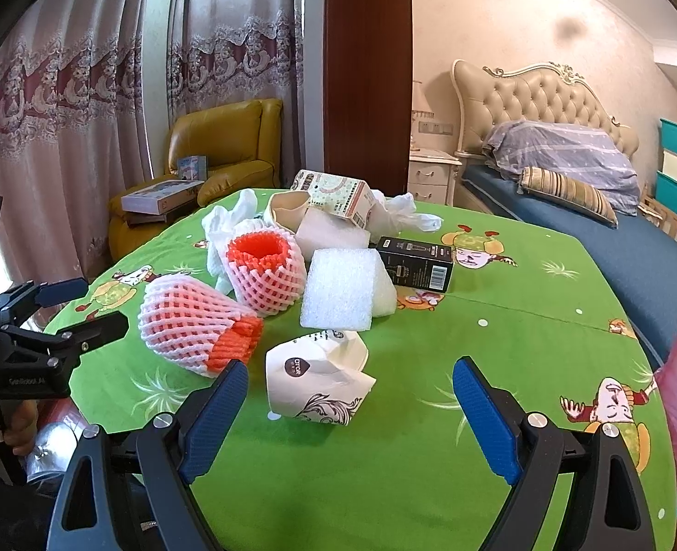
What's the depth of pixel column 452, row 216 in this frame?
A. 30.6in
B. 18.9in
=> B.
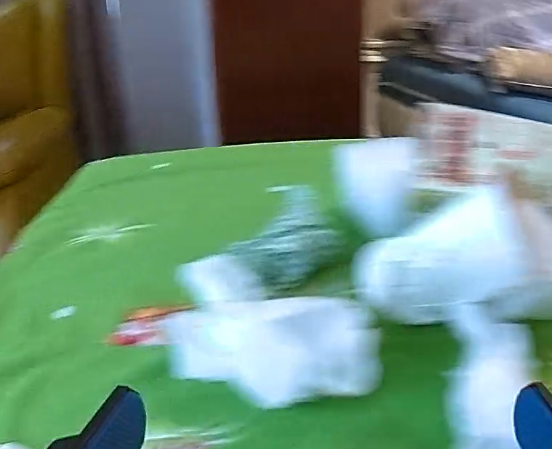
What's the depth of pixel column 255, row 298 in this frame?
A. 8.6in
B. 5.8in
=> A.
